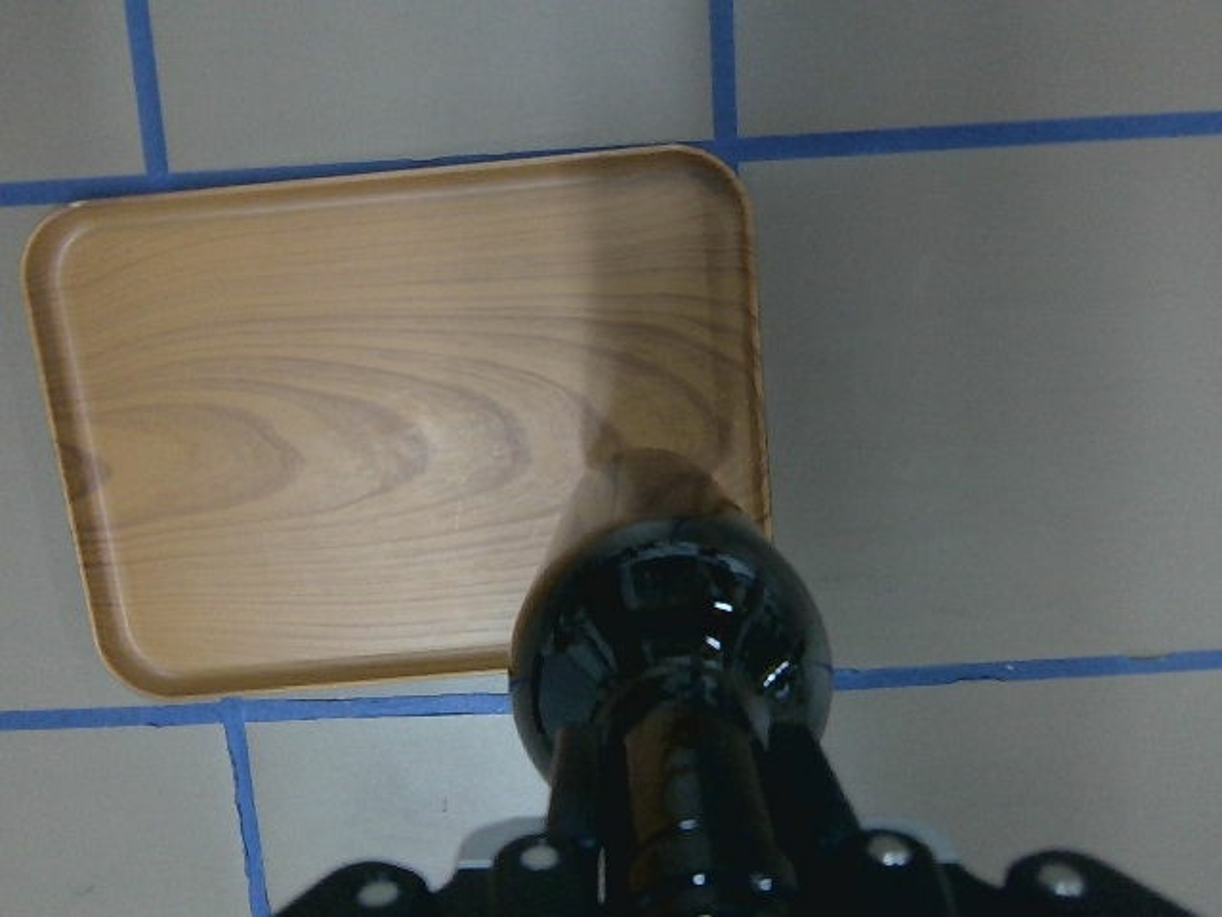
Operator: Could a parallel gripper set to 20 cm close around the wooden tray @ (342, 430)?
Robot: No.
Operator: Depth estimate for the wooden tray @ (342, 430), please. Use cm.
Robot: Around 39.1 cm.
